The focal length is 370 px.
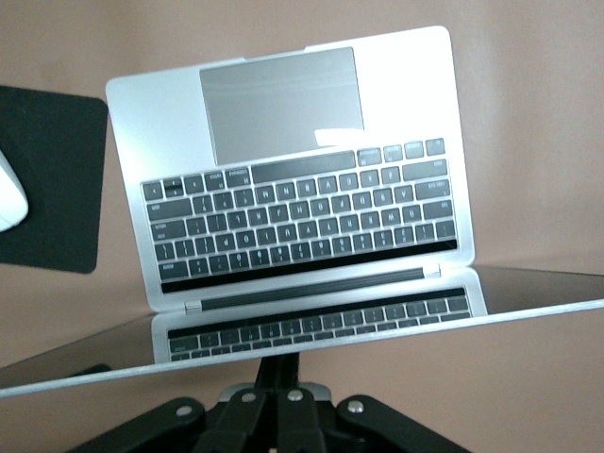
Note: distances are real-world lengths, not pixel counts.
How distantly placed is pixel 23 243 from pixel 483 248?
1.408ft

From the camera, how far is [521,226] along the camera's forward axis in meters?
0.335

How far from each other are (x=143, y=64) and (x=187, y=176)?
4.24 inches

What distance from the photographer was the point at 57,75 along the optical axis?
1.068 ft

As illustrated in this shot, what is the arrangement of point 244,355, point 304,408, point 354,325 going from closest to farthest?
point 304,408, point 244,355, point 354,325

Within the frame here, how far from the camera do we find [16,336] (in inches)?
13.69

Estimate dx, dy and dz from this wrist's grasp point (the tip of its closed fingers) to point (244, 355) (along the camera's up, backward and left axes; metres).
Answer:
(0.005, -0.004, 0.017)

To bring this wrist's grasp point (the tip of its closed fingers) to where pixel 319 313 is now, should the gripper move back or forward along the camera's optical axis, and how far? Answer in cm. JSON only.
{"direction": "forward", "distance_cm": 12.6}

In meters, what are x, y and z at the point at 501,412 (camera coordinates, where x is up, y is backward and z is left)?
(-0.176, -0.350, -0.190)

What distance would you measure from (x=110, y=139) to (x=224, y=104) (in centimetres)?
10.9

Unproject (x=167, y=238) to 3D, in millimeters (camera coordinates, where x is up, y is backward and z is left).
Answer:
(-7, -332, 125)

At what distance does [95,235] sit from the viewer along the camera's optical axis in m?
0.338

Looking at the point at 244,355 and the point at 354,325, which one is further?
the point at 354,325

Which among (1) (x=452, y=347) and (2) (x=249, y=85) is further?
(1) (x=452, y=347)

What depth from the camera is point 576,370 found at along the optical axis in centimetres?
34.6

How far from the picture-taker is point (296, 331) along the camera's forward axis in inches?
10.00

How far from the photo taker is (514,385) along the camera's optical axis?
0.348m

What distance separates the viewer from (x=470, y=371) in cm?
34.7

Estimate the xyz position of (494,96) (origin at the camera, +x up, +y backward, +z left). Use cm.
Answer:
(11.9, -32.4, -17.0)

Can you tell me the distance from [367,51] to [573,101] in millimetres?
189

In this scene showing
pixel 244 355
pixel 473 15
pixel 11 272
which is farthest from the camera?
pixel 11 272

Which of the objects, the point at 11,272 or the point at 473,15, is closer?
the point at 473,15

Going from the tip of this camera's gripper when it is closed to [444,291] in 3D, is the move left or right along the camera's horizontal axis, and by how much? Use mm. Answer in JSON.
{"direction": "right", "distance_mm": 119}

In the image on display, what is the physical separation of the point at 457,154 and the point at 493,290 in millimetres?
146

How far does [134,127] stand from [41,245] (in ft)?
0.469

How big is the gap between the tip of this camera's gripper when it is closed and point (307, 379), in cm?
20.2

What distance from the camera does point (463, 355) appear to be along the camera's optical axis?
0.346m
